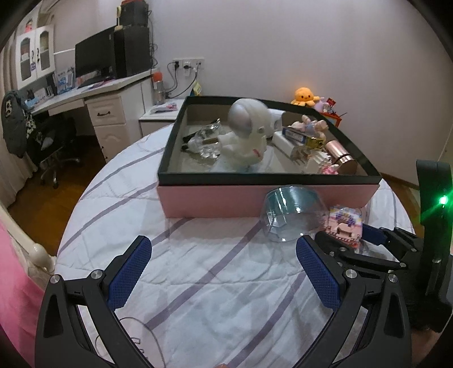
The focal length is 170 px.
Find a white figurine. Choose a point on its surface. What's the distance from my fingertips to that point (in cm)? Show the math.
Where the fingertips would meet: pixel (221, 231), depth ≈ 13.1 cm
White figurine: pixel (244, 146), depth ≈ 17.0 cm
Forward = object depth - fingertip depth = 17.0 - 13.1 = 3.9 cm
Right of the fingertips ≈ 2.2 cm
Down from the fingertips ≈ -7.5 cm
Total distance = sqrt(forward^2 + right^2 + down^2) = sqrt(3.9^2 + 2.2^2 + (-7.5)^2) = 8.7 cm
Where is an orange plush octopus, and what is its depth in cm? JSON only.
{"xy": [304, 96], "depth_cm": 98.9}
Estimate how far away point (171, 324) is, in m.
0.10
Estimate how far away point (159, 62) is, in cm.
105.8
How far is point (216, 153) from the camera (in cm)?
24.8
